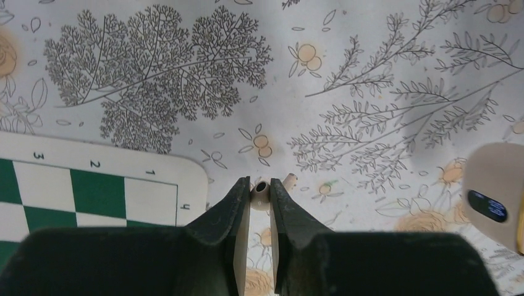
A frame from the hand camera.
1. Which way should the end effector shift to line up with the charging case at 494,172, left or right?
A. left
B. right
B
